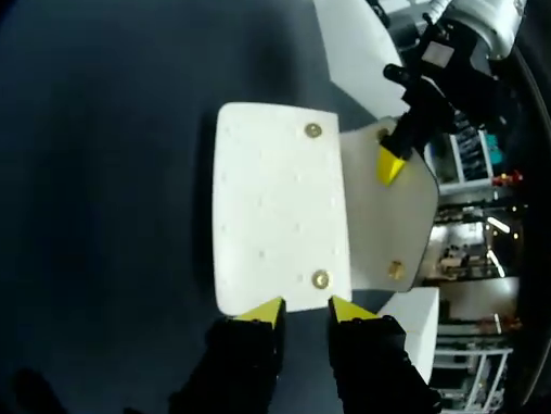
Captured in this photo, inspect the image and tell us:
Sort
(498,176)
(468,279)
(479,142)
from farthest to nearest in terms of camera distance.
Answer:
1. (468,279)
2. (479,142)
3. (498,176)

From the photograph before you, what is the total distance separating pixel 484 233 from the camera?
2.755 meters

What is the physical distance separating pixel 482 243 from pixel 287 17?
438.0 cm

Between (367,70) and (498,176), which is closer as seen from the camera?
(367,70)

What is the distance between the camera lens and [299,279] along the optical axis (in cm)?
19.3

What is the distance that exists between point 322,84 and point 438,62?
0.342 metres

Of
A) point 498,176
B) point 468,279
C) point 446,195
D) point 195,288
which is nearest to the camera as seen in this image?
point 195,288

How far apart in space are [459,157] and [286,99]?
7.958ft

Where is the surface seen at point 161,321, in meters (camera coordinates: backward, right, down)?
(-0.182, -0.113, 0.106)

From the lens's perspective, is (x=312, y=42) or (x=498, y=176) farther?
(x=498, y=176)

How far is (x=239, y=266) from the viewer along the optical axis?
7.27 inches

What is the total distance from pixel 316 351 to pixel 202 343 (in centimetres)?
21.5

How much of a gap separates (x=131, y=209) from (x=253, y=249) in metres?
0.118

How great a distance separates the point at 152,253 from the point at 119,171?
0.082 m

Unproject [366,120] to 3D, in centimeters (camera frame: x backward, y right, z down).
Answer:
(-60.4, 25.9, -25.8)

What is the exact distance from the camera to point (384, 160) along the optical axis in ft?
0.678

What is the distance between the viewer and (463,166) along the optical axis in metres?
1.789

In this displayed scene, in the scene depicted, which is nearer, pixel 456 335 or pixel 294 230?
pixel 294 230

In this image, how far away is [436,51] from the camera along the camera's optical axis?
13.9 centimetres

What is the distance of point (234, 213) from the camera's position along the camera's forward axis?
0.192 m

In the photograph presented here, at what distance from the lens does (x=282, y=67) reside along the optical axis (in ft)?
1.175

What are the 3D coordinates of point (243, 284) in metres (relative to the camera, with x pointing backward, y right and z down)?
(-0.183, -0.028, 0.063)

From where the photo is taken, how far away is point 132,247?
17.8 centimetres
